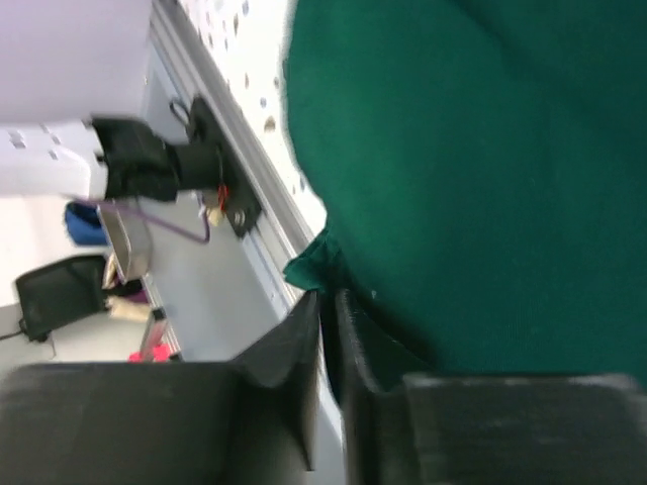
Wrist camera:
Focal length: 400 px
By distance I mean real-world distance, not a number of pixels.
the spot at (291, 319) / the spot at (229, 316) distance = 51.2 centimetres
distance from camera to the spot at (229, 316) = 59.4 centimetres
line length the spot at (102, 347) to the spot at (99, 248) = 55.3 centimetres
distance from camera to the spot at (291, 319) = 10.8 centimetres
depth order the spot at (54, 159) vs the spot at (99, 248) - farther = the spot at (99, 248)
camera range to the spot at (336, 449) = 43.9 centimetres
